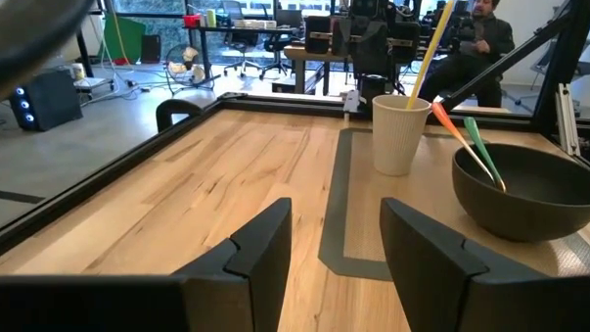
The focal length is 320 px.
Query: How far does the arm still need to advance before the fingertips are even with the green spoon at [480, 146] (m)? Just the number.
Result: 0.288
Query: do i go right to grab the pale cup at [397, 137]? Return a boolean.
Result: true
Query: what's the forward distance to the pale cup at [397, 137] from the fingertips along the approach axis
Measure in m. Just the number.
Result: 0.341
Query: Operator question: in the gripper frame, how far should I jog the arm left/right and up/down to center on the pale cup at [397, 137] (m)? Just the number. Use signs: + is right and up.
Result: 0.115, -0.071
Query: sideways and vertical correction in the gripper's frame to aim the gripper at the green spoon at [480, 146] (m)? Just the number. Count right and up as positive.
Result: 0.207, -0.067
